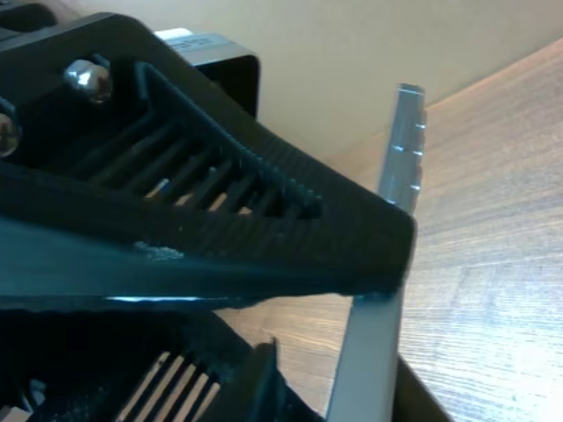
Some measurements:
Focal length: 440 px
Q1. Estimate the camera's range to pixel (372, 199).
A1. 7.5 centimetres

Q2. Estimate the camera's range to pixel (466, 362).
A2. 31.2 centimetres

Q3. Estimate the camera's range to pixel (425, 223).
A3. 46.3 centimetres

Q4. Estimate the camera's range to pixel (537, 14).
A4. 44.1 centimetres

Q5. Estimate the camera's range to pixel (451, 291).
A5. 36.9 centimetres

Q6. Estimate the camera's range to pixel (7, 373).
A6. 12.0 centimetres

